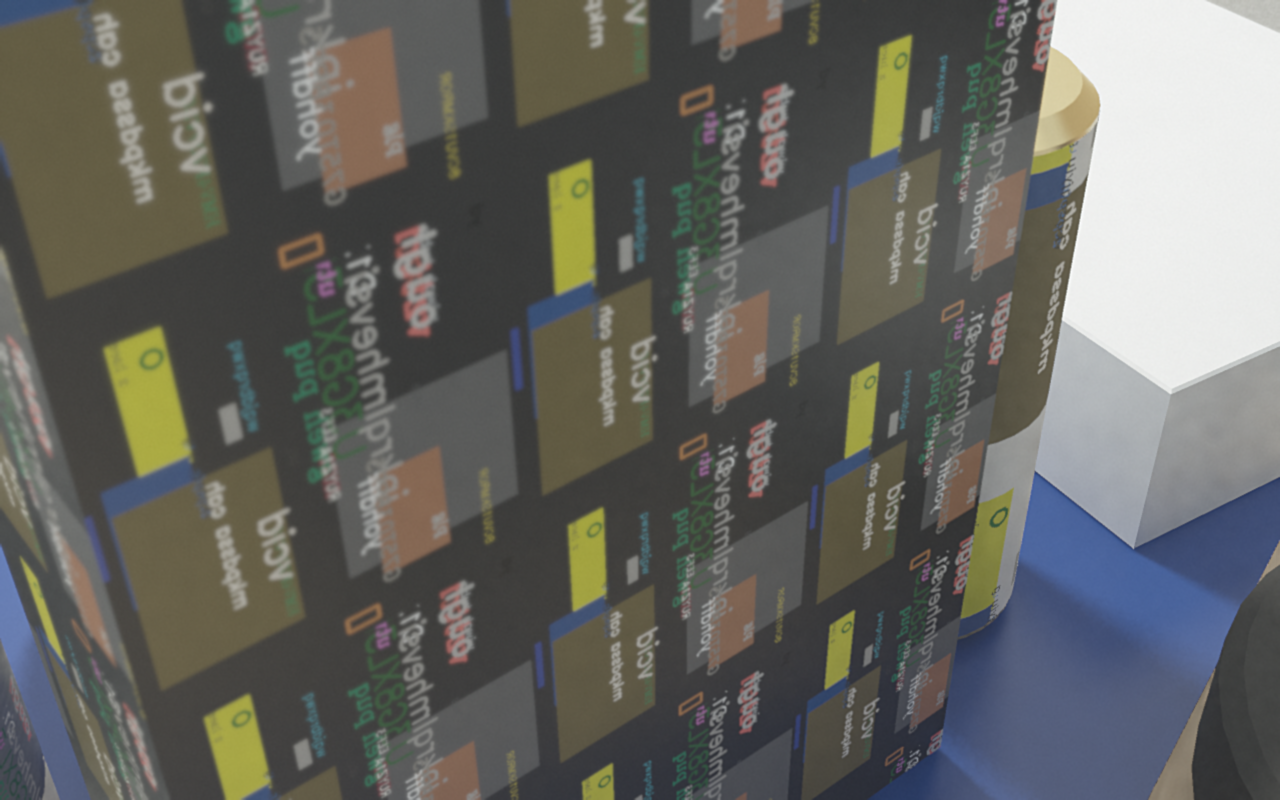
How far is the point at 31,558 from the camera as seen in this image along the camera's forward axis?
0.209m

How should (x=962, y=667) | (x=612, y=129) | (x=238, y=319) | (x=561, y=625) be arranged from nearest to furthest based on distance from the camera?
(x=238, y=319), (x=612, y=129), (x=561, y=625), (x=962, y=667)

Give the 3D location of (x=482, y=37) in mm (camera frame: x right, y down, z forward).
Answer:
(-17, -40, 170)

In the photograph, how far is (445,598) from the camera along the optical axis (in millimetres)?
210

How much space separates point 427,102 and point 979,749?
0.222 meters

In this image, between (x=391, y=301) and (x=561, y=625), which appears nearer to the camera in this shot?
(x=391, y=301)

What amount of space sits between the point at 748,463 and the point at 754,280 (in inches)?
1.33

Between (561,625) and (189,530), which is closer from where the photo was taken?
(189,530)

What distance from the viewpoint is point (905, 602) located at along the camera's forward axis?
295 millimetres

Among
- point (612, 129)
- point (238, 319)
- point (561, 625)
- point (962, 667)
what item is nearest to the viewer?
point (238, 319)

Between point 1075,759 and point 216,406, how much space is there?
0.229 meters

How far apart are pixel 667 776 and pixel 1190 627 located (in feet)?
0.518

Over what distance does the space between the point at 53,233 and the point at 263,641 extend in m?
0.064

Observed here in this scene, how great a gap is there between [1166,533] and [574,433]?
232 mm

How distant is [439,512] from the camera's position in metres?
0.202

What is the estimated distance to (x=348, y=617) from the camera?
20.0 centimetres

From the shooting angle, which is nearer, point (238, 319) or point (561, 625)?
point (238, 319)

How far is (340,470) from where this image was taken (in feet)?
0.614

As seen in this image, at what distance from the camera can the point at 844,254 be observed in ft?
0.757

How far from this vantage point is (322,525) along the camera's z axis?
0.622 ft

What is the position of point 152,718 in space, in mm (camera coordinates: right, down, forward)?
(-59, 38, 187)

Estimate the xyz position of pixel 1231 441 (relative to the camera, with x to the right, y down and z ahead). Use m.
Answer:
(0.146, 0.010, 0.384)

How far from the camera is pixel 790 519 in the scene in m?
0.256
